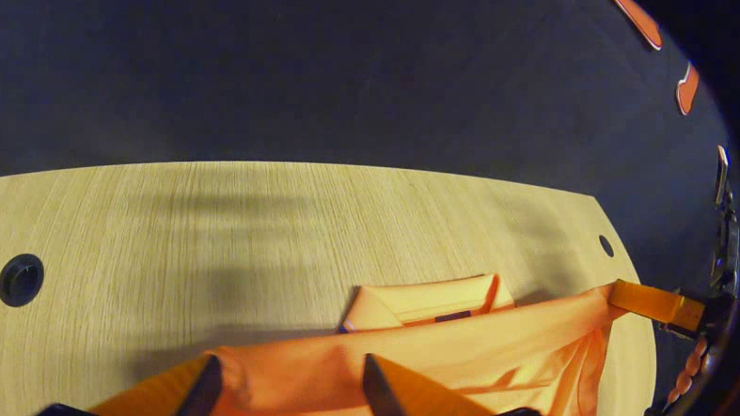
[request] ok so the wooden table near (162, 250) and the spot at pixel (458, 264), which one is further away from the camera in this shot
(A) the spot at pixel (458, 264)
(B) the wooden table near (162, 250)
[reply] (A) the spot at pixel (458, 264)
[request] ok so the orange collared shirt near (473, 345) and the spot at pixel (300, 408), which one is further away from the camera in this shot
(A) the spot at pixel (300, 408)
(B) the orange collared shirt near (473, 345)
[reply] (B) the orange collared shirt near (473, 345)
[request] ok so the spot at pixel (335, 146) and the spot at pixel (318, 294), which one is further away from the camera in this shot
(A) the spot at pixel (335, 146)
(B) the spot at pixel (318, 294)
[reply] (A) the spot at pixel (335, 146)
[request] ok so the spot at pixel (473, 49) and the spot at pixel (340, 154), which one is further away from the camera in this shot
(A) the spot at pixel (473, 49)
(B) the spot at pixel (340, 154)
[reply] (B) the spot at pixel (340, 154)
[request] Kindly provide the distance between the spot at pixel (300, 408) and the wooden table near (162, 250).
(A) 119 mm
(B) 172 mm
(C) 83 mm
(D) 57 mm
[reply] (B) 172 mm
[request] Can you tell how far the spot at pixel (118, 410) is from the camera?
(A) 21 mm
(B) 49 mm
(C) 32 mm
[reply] (B) 49 mm
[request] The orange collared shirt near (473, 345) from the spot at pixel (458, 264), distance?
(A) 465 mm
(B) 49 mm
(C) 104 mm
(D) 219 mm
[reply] (C) 104 mm
